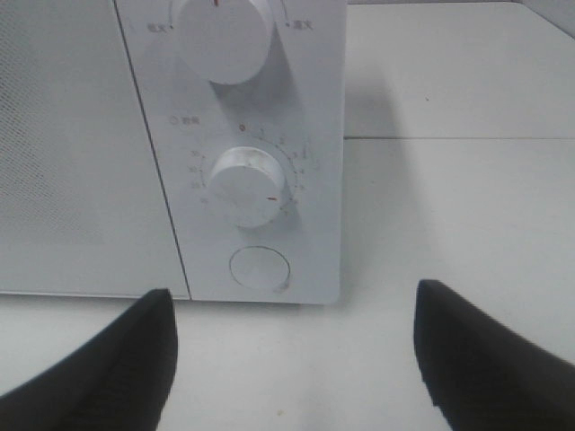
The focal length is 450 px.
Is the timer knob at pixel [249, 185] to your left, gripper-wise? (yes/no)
yes
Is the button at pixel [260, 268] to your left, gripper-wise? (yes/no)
yes
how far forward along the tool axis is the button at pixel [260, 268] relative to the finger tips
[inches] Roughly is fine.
The button at pixel [260, 268]: 5 inches.
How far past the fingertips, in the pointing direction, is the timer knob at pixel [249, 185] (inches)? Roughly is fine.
Approx. 4 inches.
